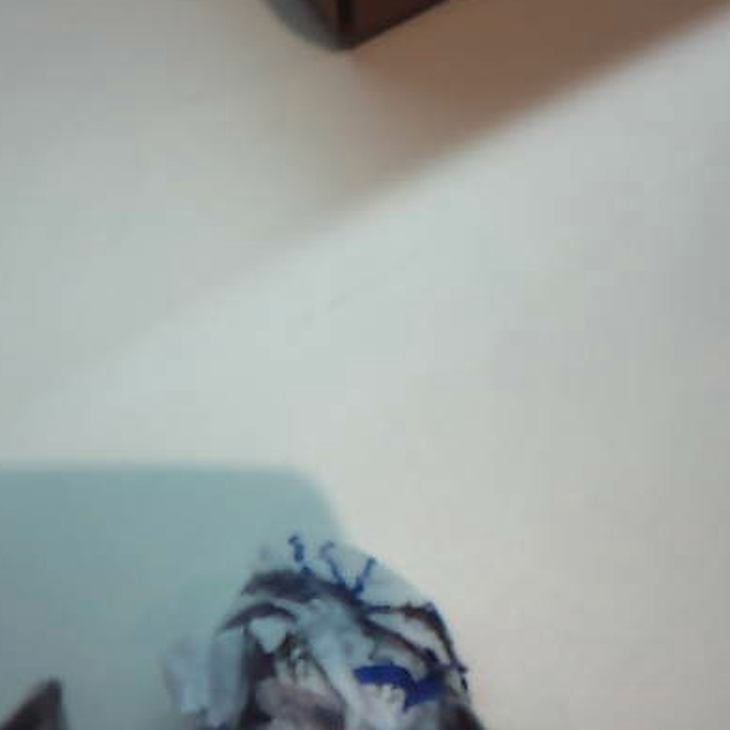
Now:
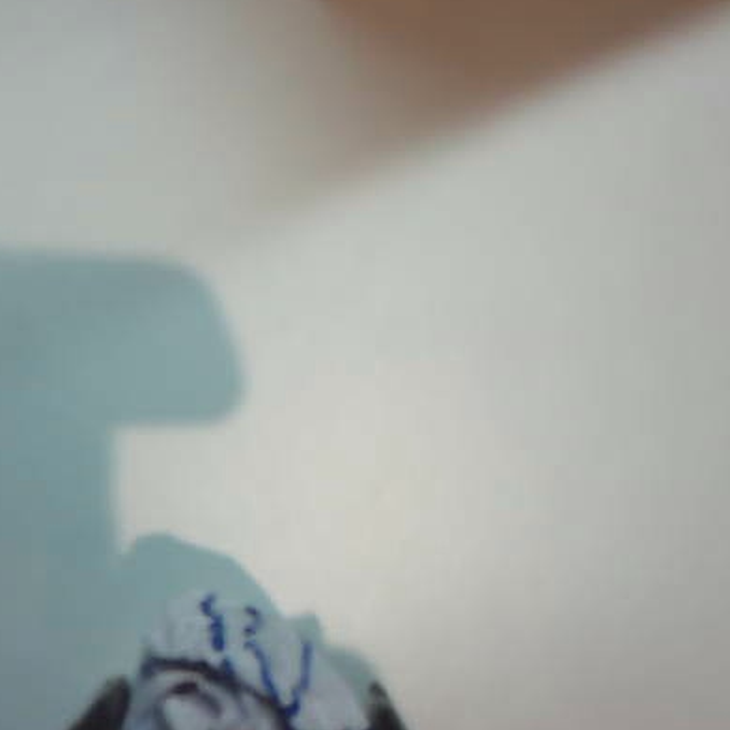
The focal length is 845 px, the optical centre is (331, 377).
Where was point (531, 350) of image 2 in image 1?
[555, 339]
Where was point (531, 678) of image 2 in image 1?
[595, 625]
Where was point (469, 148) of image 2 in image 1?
[482, 189]
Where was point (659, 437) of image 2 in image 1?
[683, 404]
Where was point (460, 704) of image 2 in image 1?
[531, 651]
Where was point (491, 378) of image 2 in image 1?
[524, 365]
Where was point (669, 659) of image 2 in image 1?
[726, 604]
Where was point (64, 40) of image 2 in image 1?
[167, 149]
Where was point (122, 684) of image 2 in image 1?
on the gripper
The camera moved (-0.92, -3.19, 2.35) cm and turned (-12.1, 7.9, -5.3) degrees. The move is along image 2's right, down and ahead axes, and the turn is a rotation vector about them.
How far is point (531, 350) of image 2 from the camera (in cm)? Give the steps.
In image 1: (555, 339)
Lens distortion: small
With the camera's turn undone = (555, 339) rotated by (12.1, -7.9, 5.3) degrees = (449, 175)
Shift in y = 175 - 350 = -175 px
Pixels from centre = 175 - 377 = -202 px
Depth = (focal length * move down - pixels from centre * move ahead) / shift = (845 * (-3.19) - (-202) * 2.35) / (-175) = (-2695.55 - (-474.7)) / (-175) = -2220.85 / (-175) = 12.7 cm
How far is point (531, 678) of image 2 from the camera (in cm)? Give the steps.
In image 1: (595, 625)
Lens distortion: small
With the camera's turn undone = (595, 625) rotated by (12.1, -7.9, 5.3) degrees = (450, 452)
Shift in y = 452 - 678 = -226 px
Pixels from centre = 452 - 377 = 75 px
Depth = (focal length * move down - pixels from centre * move ahead) / shift = (845 * (-3.19) - 75 * 2.35) / (-226) = (-2695.55 - 176.25) / (-226) = -2871.8 / (-226) = 12.7 cm
